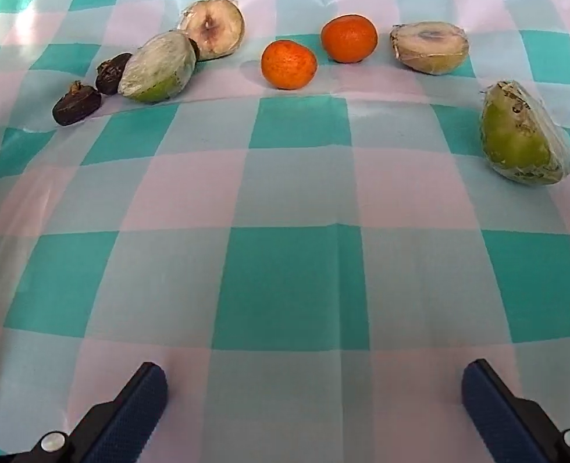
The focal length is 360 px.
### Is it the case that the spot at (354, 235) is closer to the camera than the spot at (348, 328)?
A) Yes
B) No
B

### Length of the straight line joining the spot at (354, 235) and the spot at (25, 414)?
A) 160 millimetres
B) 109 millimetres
A

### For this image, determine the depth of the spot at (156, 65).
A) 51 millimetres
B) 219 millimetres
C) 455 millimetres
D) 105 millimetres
B

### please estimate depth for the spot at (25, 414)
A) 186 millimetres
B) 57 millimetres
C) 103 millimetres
C

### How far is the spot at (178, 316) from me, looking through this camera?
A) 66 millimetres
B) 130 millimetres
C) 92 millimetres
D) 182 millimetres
B

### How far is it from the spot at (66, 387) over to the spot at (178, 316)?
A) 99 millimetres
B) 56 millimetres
B

